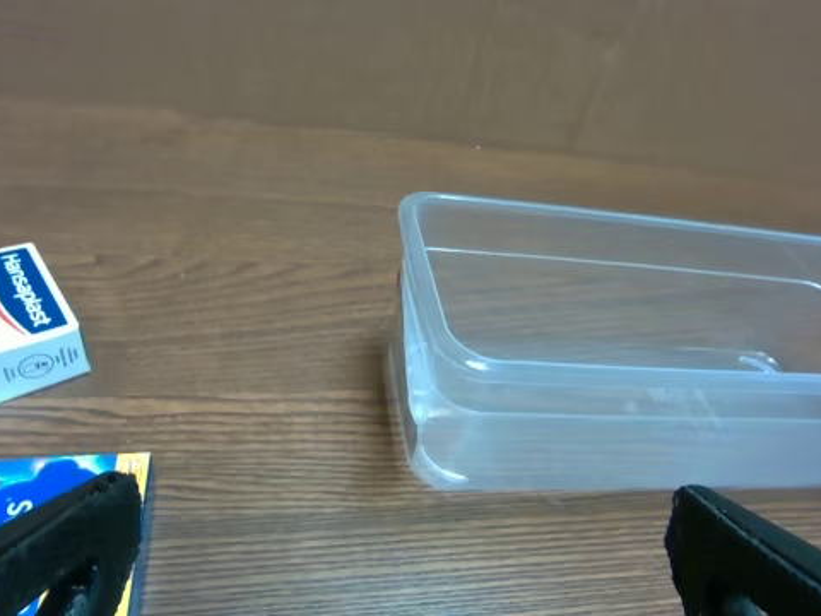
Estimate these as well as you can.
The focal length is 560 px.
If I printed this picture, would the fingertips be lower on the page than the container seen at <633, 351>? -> Yes.
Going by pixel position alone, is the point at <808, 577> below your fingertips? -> Yes.
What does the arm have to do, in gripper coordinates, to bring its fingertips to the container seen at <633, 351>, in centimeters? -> Using the gripper's own axes, the move from the fingertips to the container seen at <633, 351> is 16.3 cm to the right, 12.6 cm down and 26.8 cm forward.
